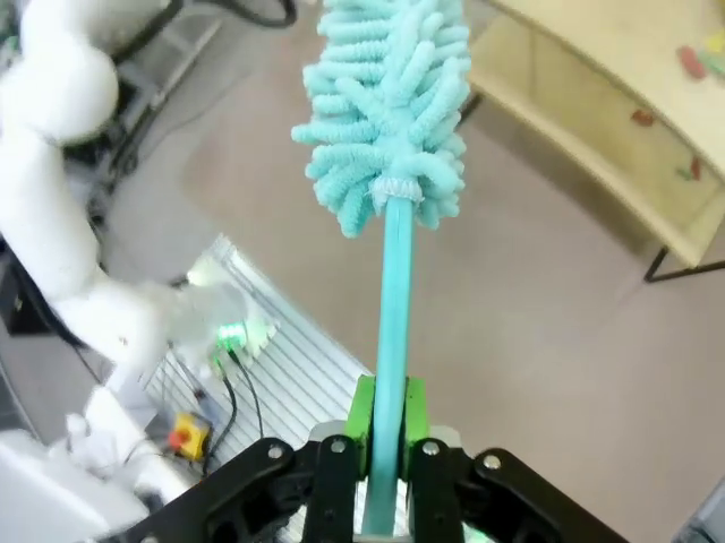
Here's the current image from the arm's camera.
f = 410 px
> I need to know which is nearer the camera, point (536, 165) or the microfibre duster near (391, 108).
microfibre duster near (391, 108)
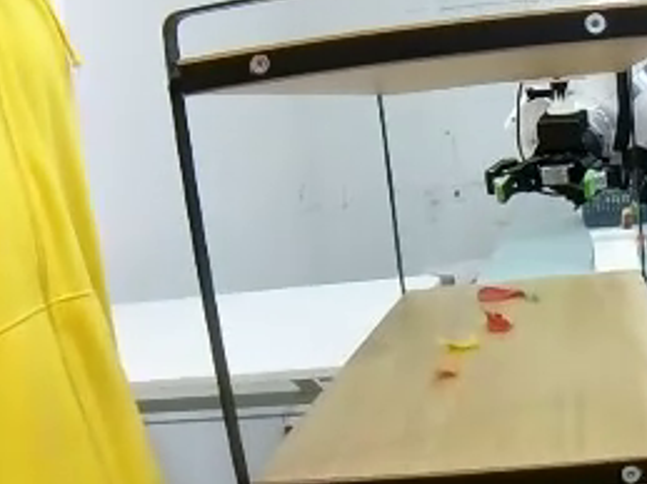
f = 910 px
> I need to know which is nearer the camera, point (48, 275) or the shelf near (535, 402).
shelf near (535, 402)
